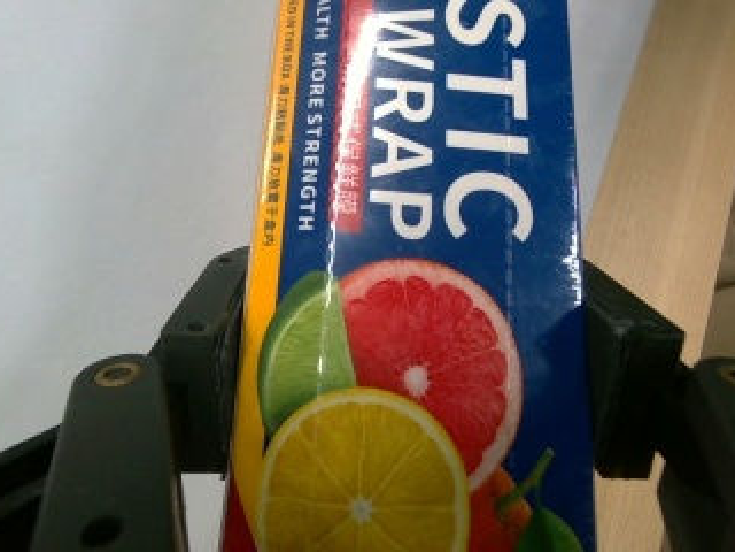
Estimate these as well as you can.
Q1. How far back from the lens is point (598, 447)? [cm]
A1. 7.8 centimetres

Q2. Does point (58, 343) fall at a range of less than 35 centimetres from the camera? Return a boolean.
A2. true

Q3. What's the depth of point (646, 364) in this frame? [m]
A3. 0.073 metres

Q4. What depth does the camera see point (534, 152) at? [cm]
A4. 8.9 centimetres

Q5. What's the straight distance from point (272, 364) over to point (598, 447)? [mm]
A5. 52 millimetres

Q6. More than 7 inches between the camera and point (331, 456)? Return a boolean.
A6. false

